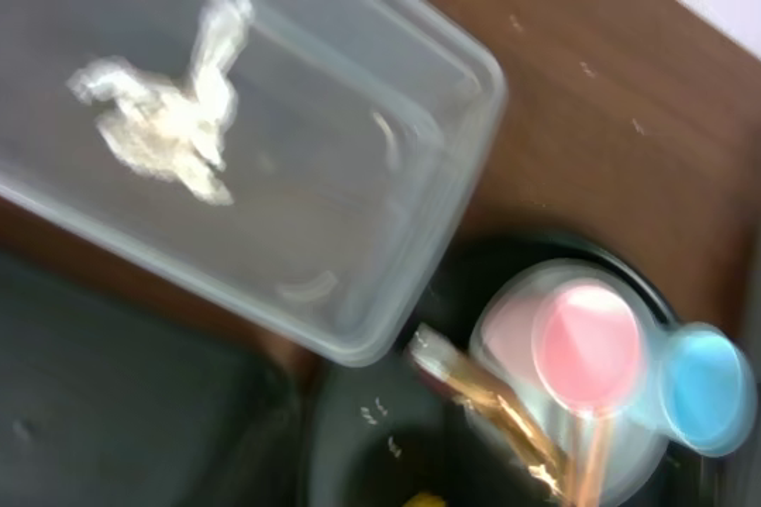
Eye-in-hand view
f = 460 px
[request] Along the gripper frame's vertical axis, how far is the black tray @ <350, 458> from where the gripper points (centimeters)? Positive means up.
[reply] -19.4
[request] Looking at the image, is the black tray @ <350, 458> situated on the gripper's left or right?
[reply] left
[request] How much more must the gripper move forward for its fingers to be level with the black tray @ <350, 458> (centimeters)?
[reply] 15.1
